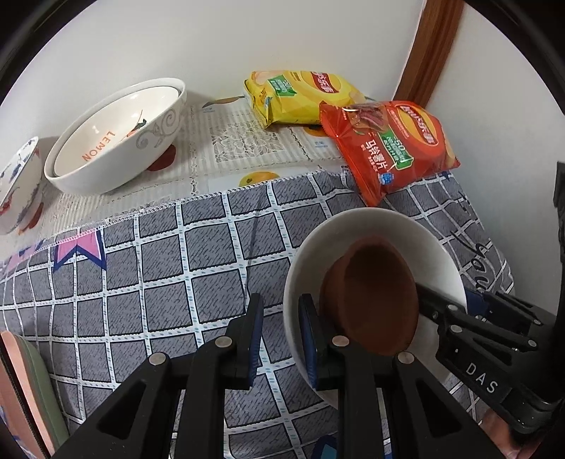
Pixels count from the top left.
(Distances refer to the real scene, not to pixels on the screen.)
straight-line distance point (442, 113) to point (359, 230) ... 17.1 in.
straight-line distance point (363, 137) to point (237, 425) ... 10.0 in.
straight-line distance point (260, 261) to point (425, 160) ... 7.9 in.
